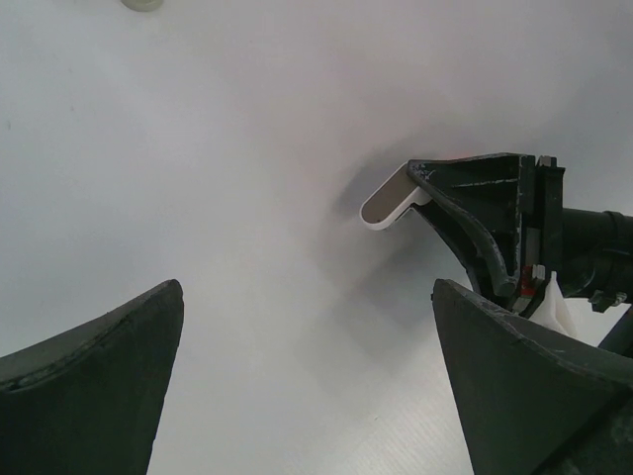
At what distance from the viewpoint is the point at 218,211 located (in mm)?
341

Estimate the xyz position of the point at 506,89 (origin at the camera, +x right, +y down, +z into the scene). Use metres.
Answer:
(0.192, -0.149, 0.429)

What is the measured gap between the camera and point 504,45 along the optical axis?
44.3cm

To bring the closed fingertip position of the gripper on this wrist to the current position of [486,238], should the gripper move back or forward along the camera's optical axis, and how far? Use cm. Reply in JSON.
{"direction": "forward", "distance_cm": 11.8}

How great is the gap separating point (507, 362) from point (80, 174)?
13.08 inches

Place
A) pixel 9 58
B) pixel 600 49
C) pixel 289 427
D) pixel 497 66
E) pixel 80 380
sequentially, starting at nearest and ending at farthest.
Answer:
pixel 80 380 → pixel 289 427 → pixel 9 58 → pixel 497 66 → pixel 600 49

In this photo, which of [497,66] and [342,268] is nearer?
[342,268]

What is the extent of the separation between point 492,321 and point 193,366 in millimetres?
255

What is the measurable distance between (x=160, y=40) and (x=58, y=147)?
12.7 centimetres

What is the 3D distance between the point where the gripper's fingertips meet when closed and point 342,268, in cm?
20.2

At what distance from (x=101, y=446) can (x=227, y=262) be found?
24.4 centimetres

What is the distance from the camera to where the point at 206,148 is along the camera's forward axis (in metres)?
0.352

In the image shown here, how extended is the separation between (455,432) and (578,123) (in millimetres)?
331

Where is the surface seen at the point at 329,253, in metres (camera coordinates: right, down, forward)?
(0.011, 0.013, 0.350)

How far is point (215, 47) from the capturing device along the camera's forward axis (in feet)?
1.237

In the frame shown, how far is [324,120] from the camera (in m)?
0.380

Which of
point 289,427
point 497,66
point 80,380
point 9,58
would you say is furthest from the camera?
point 497,66

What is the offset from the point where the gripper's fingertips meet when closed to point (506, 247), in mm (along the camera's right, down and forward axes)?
(124, -12, 121)

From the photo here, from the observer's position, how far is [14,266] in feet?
0.990

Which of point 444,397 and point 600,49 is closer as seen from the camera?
point 444,397

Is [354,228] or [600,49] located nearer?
[354,228]

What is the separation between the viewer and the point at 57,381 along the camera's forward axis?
0.075m

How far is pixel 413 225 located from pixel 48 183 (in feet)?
0.963

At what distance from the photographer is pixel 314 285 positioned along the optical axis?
1.119ft

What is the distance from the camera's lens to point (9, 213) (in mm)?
310

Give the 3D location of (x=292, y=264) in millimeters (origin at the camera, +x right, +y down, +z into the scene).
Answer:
(-19, 22, 342)

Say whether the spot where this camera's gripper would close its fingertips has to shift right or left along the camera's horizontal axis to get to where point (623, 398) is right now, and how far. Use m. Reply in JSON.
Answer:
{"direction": "right", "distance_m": 0.046}
